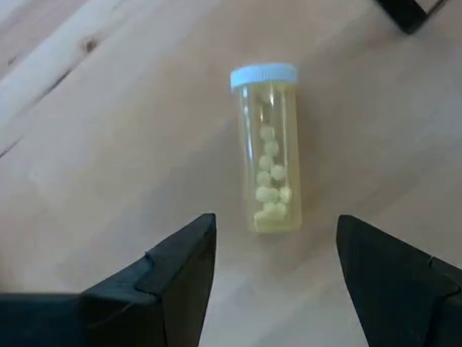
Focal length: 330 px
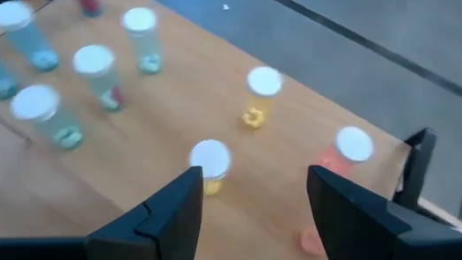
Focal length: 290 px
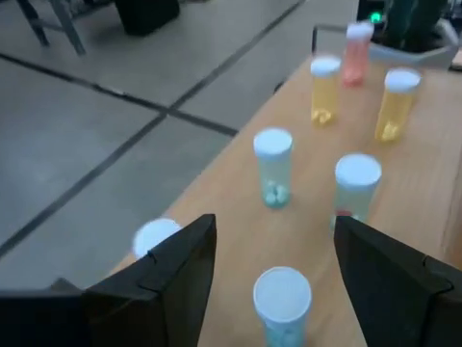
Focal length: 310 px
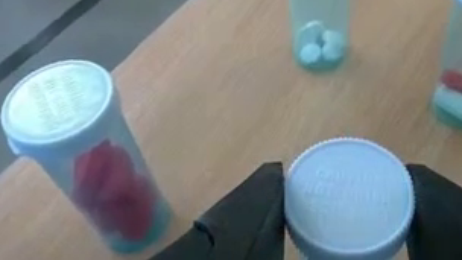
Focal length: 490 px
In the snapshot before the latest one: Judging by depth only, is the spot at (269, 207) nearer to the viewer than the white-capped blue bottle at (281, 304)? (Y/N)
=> N
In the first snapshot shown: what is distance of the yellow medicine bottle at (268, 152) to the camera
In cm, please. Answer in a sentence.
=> The distance from the camera to the yellow medicine bottle at (268, 152) is 14.3 cm.
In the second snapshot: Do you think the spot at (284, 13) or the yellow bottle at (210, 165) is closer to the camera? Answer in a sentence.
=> Between the spot at (284, 13) and the yellow bottle at (210, 165), the one that comes first in depth is the yellow bottle at (210, 165).
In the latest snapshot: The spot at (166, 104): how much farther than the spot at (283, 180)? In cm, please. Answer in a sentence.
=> The distance from the camera to the spot at (166, 104) exceeds that to the spot at (283, 180) by 10.3 cm.
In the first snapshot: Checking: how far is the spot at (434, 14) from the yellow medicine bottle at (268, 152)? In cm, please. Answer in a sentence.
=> The estimated distance from the yellow medicine bottle at (268, 152) to the spot at (434, 14) is 9.0 cm.
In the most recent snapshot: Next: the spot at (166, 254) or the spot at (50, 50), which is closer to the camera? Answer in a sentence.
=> Of the spot at (166, 254) and the spot at (50, 50), the camera is closer to the spot at (166, 254).
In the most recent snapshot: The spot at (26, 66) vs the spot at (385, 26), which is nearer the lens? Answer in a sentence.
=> Checking the spot at (26, 66) against the spot at (385, 26), the one with less depth is the spot at (385, 26).
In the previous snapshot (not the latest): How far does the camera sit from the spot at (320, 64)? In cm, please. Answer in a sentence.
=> From the lens, the spot at (320, 64) is about 27.6 cm away.
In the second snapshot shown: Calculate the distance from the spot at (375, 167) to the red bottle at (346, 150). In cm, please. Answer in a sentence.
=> Going straight from the spot at (375, 167) to the red bottle at (346, 150) covers 8.6 cm.
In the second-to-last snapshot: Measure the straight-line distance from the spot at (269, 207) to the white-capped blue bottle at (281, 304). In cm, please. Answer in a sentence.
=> The real-world distance between the spot at (269, 207) and the white-capped blue bottle at (281, 304) is approximately 10.4 cm.
